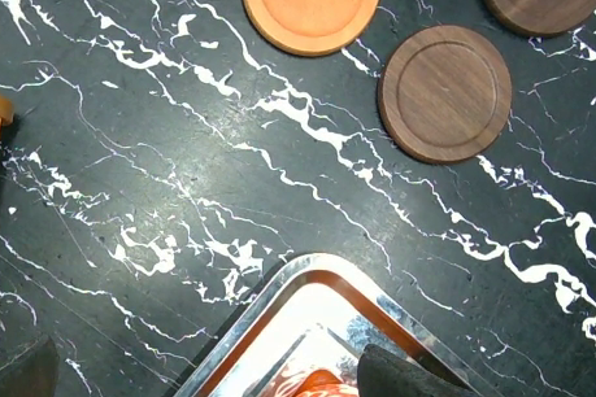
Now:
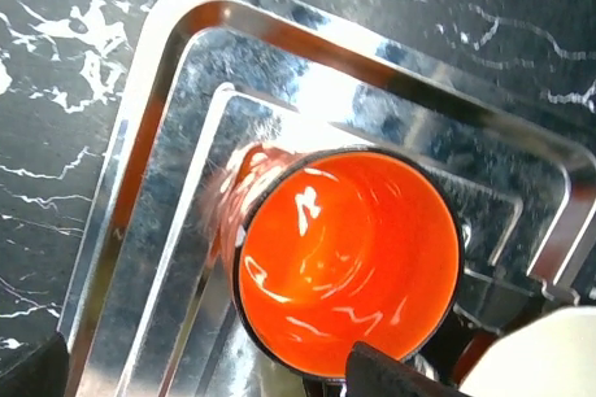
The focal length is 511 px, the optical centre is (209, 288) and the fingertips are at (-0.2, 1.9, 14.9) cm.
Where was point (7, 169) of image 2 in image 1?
[143, 321]
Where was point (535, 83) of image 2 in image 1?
[523, 396]
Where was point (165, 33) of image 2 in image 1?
[289, 277]
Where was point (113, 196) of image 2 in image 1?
[212, 369]
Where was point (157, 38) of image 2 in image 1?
[284, 279]
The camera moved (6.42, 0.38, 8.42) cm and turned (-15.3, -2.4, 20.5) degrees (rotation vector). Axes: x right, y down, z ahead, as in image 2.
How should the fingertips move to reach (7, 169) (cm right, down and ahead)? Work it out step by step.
In image 1: (143, 321)
Lens distortion: small
Without the rotation = (143, 321) rotated by (15.3, 2.4, -20.5) degrees = (155, 204)
Disparity in x = 155 − 7 = 148 px
Pixels from centre = 155 − 209 = -54 px
Depth = (focal length × move right − pixels from centre × move ahead) / disparity = (511 × 6.42 − (-54) × 8.42) / 148 = (3280.62 − (-454.68)) / 148 = 3735.3 / 148 = 25.2 cm
Right of the camera = (x − centre x) × depth / focal length = (7 − 209) × 25.2 / 511 = -10.0 cm
Down from the camera = (y − centre y) × depth / focal length = (169 − 288) × 25.2 / 511 = -5.9 cm
From the fingertips = (right, down, depth) − fingertips = (-10.0, -5.9, 25.2) − (-0.2, 1.9, 14.9) = (-9.8, -7.8, 10.3) cm
Between the fingers? no
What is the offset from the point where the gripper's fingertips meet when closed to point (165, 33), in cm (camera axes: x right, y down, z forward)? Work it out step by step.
In image 1: (289, 277)
Lens distortion: small
Without the rotation = (289, 277) rotated by (15.3, 2.4, -20.5) degrees = (281, 105)
Disparity in x = 281 − 165 = 116 px
Pixels from centre = 281 − 209 = 72 px
Depth = (focal length × move right − pixels from centre × move ahead) / disparity = (511 × 6.42 − 72 × 8.42) / 116 = (3280.62 − 606.24) / 116 = 2674.38 / 116 = 23.1 cm
Right of the camera = (x − centre x) × depth / focal length = (165 − 209) × 23.1 / 511 = -2.0 cm
Down from the camera = (y − centre y) × depth / focal length = (33 − 288) × 23.1 / 511 = -11.5 cm
From the fingertips = (right, down, depth) − fingertips = (-2.0, -11.5, 23.1) − (-0.2, 1.9, 14.9) = (-1.8, -13.4, 8.2) cm
Between the fingers? no
